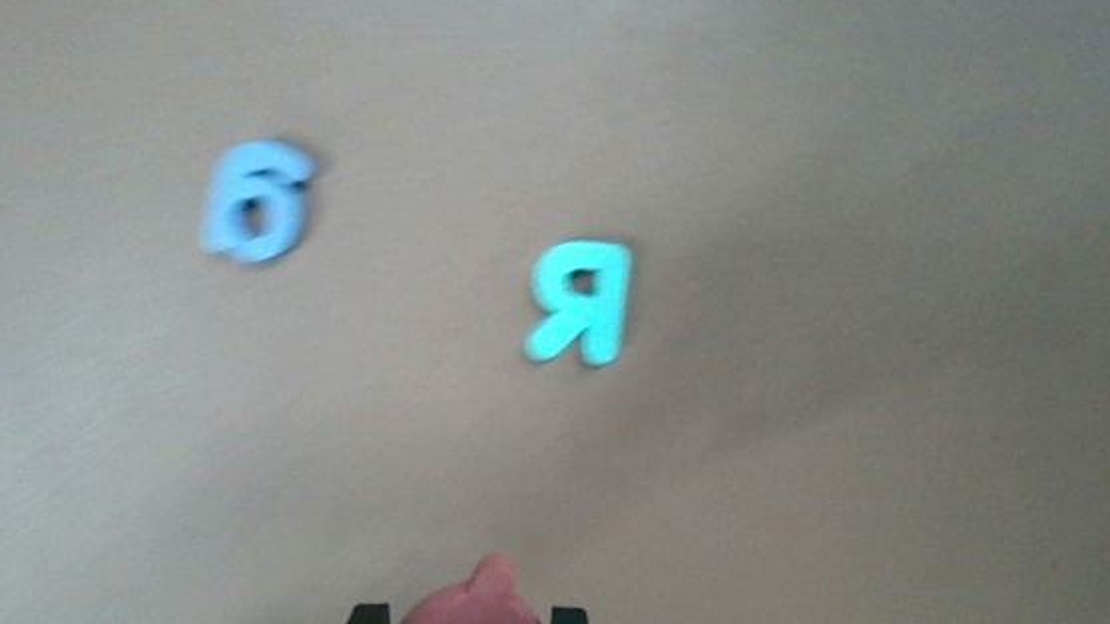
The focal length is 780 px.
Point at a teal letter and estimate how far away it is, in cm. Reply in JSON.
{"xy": [592, 313], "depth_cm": 21.9}
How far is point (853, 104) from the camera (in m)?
0.213
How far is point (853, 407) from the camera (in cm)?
23.3
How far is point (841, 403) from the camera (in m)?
0.233
